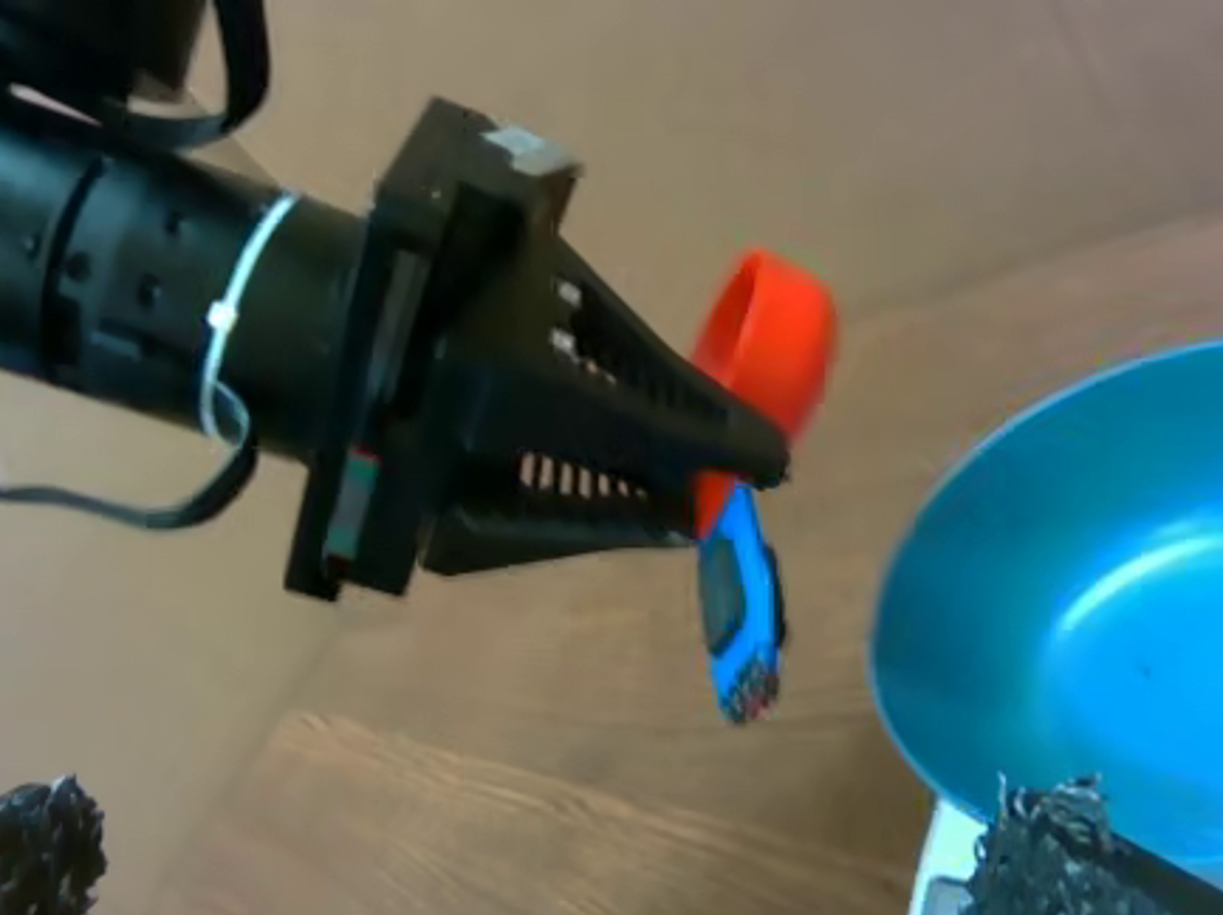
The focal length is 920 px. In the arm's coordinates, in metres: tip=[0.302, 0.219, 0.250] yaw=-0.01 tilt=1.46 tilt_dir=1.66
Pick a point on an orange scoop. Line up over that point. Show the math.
Orange scoop: pixel (764, 351)
Where the gripper would land: below the image
Offset right in the image ≈ 0.032 m
Offset up in the image ≈ 0.152 m
Image right, in the arm's axes = (cos(yaw), sin(yaw)) = (cos(-0.01), sin(-0.01)) = (1.000, -0.010)
Image up, in the arm's axes = (-sin(yaw), cos(yaw)) = (0.010, 1.000)
Move = offset right * image right + offset up * image up = 0.032 * (1.000, -0.010) + 0.152 * (0.010, 1.000) = (0.034, 0.152) m
Goal = tip + move = (0.302, 0.219) + (0.034, 0.152) = (0.336, 0.371) m
Distance to move = sqrt(0.034^2 + 0.152^2) = 0.156 m
Lined up before moving (within 0.02 m)? 0.156 >= 0.02, so no
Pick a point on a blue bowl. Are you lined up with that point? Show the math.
Blue bowl: pixel (1165, 622)
Where the gripper would land: below the image
Offset right in the image ≈ 0.076 m
Offset up in the image ≈ 0.168 m
Image right, in the arm's axes = (cos(yaw), sin(yaw)) = (cos(-0.01), sin(-0.01)) = (1.000, -0.010)
Image up, in the arm's axes = (-sin(yaw), cos(yaw)) = (0.010, 1.000)
Move = offset right * image right + offset up * image up = 0.076 * (1.000, -0.010) + 0.168 * (0.010, 1.000) = (0.078, 0.167) m
Goal = tip + move = (0.302, 0.219) + (0.078, 0.167) = (0.380, 0.386) m
Distance to move = sqrt(0.078^2 + 0.167^2) = 0.184 m
Lined up (within 0.02 m)? 0.184 >= 0.02, so no
